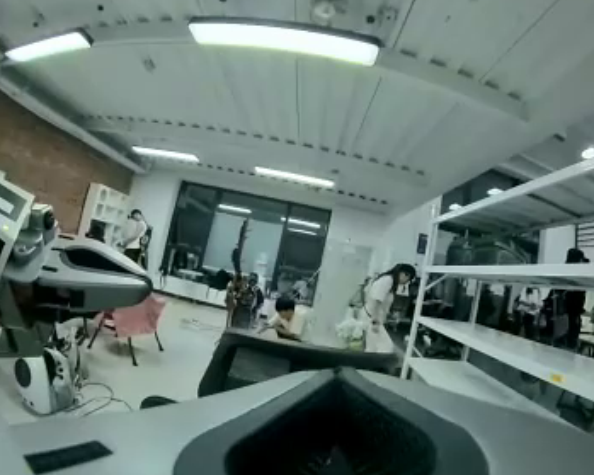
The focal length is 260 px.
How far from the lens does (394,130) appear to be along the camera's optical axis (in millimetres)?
2585

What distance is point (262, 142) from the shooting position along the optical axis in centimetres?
362.9

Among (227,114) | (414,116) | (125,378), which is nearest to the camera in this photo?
(125,378)

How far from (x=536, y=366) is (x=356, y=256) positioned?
419.6cm

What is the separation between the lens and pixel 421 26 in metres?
1.288

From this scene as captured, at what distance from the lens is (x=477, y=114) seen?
6.101 feet

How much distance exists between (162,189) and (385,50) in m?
4.996

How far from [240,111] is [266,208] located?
2.555 meters

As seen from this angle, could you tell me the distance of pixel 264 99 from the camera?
104.74 inches

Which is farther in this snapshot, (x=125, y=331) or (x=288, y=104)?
(x=288, y=104)

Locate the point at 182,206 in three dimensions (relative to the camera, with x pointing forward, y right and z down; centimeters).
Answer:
(531.4, -240.0, -64.6)

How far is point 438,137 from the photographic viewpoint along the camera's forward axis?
242.9cm

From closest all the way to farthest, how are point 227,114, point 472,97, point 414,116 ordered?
point 472,97, point 414,116, point 227,114

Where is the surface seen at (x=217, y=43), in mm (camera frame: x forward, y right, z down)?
(1456, -550, -1246)

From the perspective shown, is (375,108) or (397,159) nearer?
(375,108)

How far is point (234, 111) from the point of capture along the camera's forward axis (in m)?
3.041

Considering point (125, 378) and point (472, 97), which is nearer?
point (472, 97)

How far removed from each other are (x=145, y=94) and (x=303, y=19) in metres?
2.444

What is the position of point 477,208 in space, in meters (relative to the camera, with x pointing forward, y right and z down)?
(1.438, 1.173, -0.203)

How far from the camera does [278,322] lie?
10.352 feet

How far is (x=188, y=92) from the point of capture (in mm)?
2782

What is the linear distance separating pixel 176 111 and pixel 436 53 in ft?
10.514

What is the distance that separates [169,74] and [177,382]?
10.067ft
